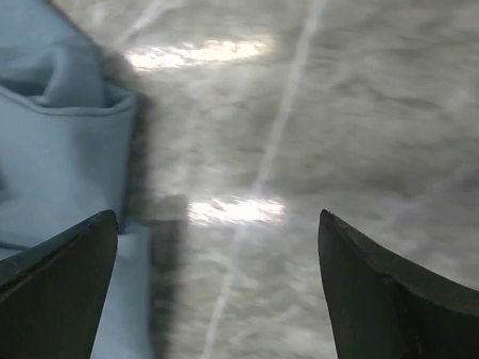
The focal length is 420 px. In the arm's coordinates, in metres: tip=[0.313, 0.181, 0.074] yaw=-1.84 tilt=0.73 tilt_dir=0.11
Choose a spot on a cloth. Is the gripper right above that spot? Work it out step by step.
Cloth: pixel (5, 130)
Where the gripper would land: (260, 184)
Offset right in the picture ≈ -0.121 m
Offset up in the picture ≈ 0.027 m
Picture right, in the arm's axes = (cos(yaw), sin(yaw)) = (cos(-1.84), sin(-1.84)) = (-0.266, -0.964)
Picture up, in the arm's axes = (-sin(yaw), cos(yaw)) = (0.964, -0.266)
Move = offset right · picture right + offset up · picture up = -0.121 · (-0.266, -0.964) + 0.027 · (0.964, -0.266) = (0.058, 0.109) m
New position = tip + move = (0.313, 0.181) + (0.058, 0.109) = (0.371, 0.290) m
Length of the move = √(0.058² + 0.109²) = 0.123 m
Lined up (within 0.02 m)? 0.123 ≥ 0.02, so no
